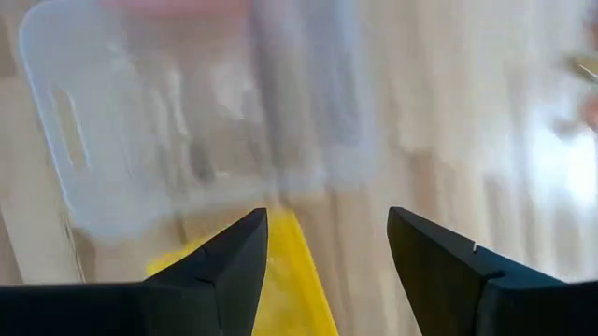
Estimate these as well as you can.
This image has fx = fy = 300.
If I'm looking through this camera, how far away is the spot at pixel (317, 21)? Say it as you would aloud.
twenty-eight centimetres
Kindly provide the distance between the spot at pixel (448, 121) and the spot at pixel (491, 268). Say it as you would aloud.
twenty-eight centimetres
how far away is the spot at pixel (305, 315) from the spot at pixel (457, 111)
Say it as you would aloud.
twenty-six centimetres
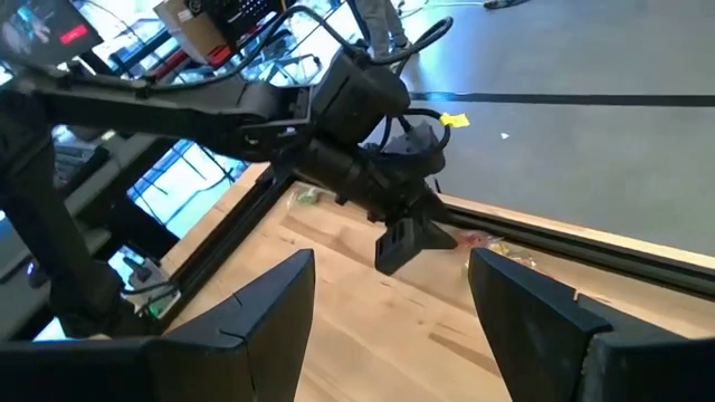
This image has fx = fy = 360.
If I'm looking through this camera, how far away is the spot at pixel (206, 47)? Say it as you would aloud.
two hundred ten centimetres
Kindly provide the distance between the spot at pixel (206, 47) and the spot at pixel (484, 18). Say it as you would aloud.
one hundred ninety-four centimetres
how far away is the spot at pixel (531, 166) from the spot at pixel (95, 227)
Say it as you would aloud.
one hundred fifty-four centimetres
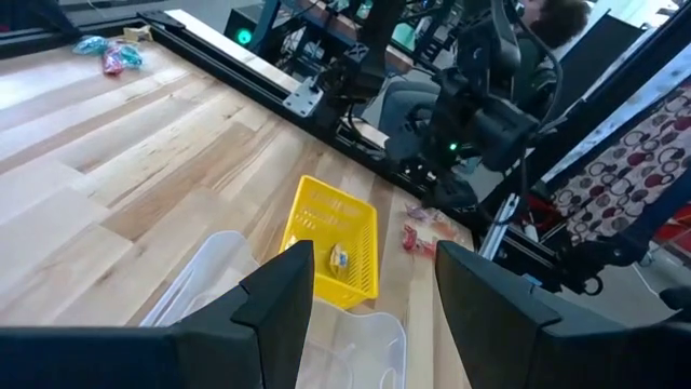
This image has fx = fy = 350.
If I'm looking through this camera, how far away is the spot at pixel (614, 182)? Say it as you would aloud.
two hundred forty-seven centimetres
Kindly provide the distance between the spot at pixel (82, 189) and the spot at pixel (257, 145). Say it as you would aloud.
twenty-five centimetres
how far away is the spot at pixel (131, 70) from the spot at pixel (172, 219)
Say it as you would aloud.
twenty-nine centimetres
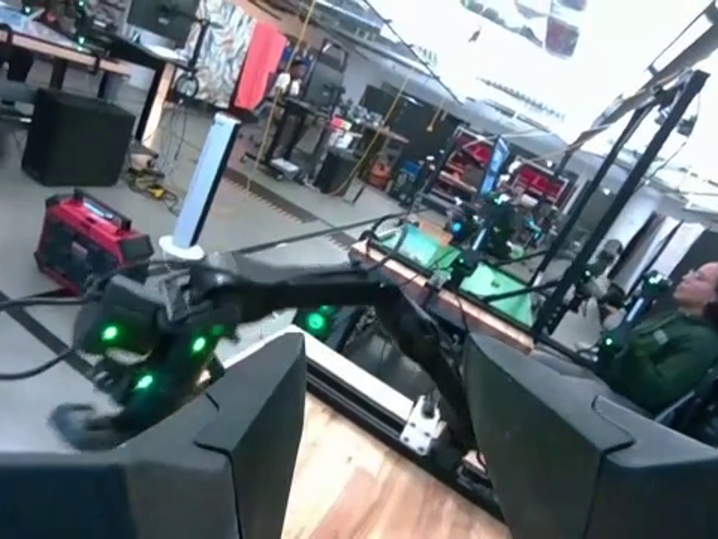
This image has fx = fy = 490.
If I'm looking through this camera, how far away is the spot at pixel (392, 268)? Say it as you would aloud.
one hundred eighty-six centimetres
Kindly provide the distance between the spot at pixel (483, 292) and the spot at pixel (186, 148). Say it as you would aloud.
three hundred seventy-four centimetres
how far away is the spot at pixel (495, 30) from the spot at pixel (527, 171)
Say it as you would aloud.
one hundred forty-one centimetres
